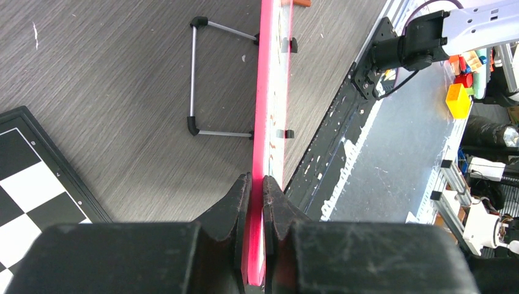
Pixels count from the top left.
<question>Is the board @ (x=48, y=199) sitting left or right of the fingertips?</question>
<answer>left</answer>
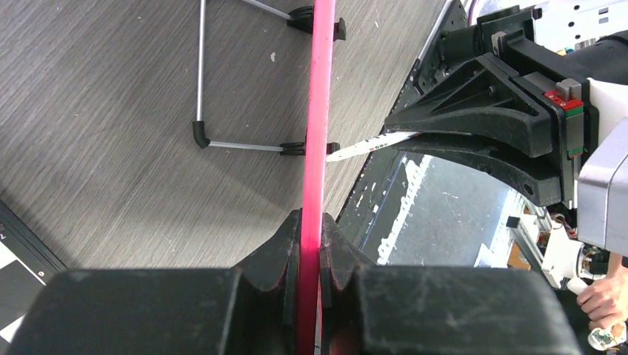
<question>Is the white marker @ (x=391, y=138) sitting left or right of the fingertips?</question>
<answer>right</answer>
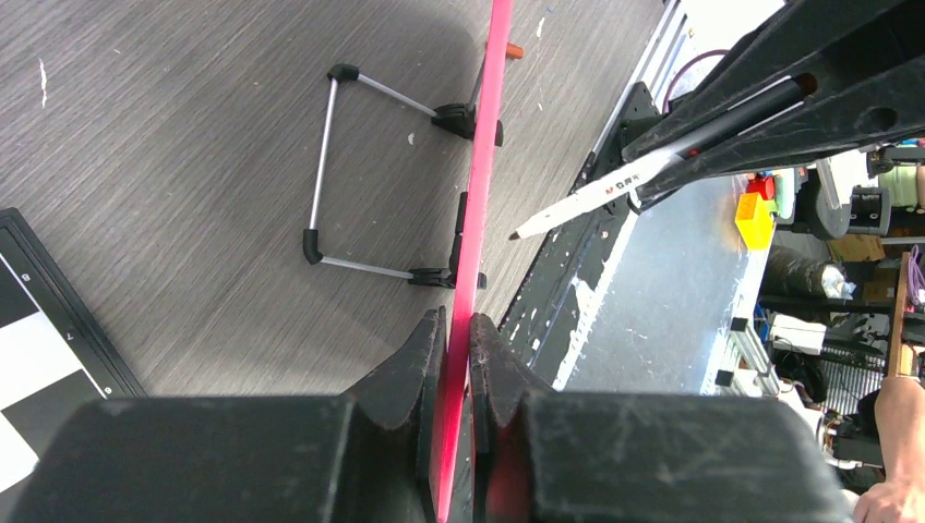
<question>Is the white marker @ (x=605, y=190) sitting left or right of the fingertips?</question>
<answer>right</answer>
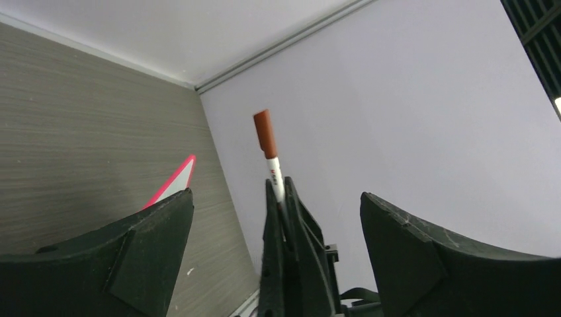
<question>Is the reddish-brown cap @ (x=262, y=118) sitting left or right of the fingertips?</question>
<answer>left</answer>
